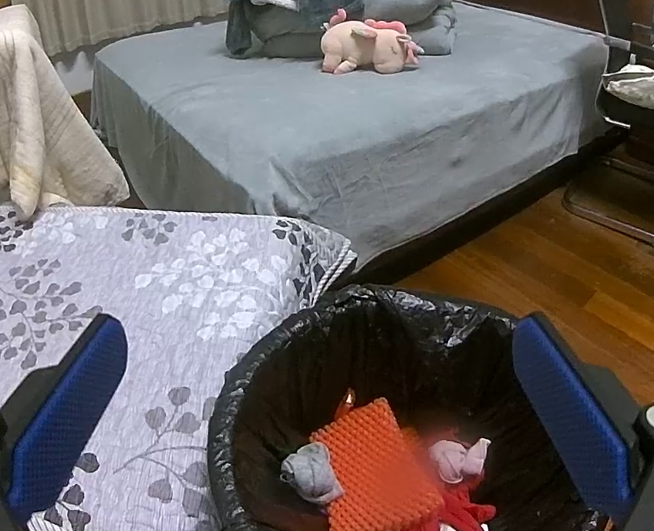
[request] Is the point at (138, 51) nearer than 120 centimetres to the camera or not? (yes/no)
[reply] no
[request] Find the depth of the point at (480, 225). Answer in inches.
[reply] Roughly 56.9 inches.
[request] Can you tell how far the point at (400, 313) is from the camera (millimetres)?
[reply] Depth: 466 millimetres.
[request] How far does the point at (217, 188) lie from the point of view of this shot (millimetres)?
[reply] Estimated at 990 millimetres.
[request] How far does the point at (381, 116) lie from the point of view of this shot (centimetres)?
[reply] About 103.7 centimetres from the camera.
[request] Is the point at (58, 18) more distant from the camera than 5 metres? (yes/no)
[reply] no
